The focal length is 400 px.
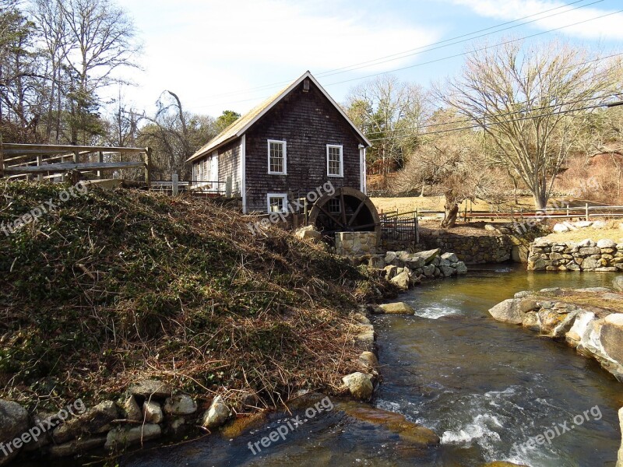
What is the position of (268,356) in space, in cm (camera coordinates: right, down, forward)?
(-59, 167, 541)

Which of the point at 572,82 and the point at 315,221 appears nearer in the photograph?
the point at 315,221

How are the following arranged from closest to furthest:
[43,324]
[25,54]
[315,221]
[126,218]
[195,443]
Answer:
[195,443]
[43,324]
[126,218]
[315,221]
[25,54]

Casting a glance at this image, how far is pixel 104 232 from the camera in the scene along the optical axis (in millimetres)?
6656

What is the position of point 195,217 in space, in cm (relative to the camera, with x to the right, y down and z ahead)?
(-246, -34, 841)

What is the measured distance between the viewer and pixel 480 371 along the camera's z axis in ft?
19.6

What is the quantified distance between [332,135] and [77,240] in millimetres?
12873

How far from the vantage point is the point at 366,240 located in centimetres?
1504

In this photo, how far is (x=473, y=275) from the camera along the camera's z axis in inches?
629

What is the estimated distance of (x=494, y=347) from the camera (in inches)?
276

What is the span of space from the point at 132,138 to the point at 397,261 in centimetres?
2072

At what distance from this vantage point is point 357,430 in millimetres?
4367

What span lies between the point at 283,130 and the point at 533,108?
1548cm

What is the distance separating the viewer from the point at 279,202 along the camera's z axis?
1638 centimetres

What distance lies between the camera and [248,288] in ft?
22.2

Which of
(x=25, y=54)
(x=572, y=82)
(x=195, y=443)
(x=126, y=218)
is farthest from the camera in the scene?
(x=572, y=82)

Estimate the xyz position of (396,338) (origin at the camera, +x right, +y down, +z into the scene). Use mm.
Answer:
(1619, 2003, 7555)

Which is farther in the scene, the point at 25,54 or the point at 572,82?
the point at 572,82

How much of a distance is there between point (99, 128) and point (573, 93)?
26.7 meters

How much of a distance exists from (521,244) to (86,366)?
2138cm

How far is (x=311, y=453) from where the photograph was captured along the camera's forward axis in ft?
13.1

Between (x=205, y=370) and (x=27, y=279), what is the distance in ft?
8.91

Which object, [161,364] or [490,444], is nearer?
[490,444]
